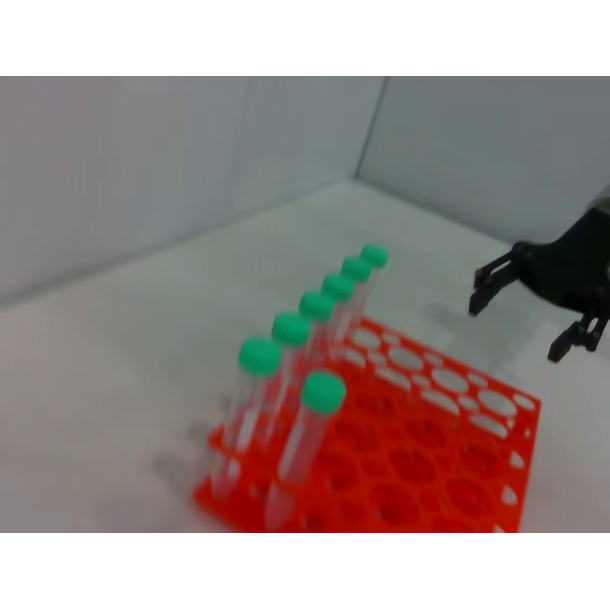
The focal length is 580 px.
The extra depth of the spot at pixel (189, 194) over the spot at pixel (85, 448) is 23.3 cm.
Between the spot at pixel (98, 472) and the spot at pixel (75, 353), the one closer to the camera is the spot at pixel (98, 472).
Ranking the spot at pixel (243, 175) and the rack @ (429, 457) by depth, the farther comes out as the spot at pixel (243, 175).
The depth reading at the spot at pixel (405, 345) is 45.0 cm.
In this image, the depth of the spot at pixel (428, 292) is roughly 67.0 cm.
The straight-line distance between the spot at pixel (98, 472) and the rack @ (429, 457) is 19.6 cm.
